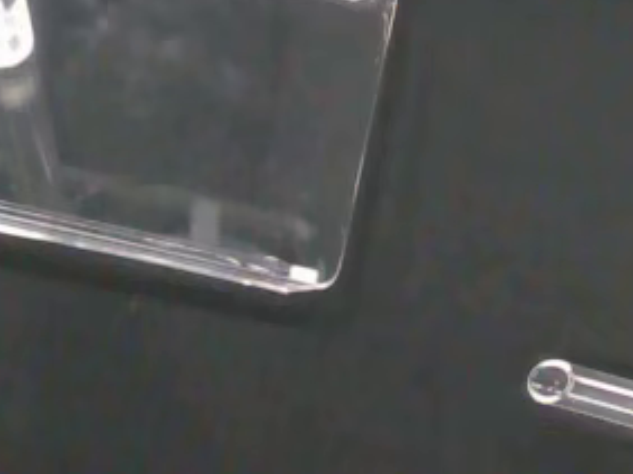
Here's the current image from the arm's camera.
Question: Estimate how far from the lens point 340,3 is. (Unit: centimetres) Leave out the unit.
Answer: 38.5

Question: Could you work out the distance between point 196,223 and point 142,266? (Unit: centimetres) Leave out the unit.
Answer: 1.8

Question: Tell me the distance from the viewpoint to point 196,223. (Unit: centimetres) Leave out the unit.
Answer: 35.9

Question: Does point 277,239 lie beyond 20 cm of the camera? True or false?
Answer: true

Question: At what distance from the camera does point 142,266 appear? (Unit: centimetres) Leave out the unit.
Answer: 35.4

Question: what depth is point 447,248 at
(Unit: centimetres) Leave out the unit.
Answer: 36.4

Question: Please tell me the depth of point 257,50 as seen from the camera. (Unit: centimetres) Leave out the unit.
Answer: 37.7

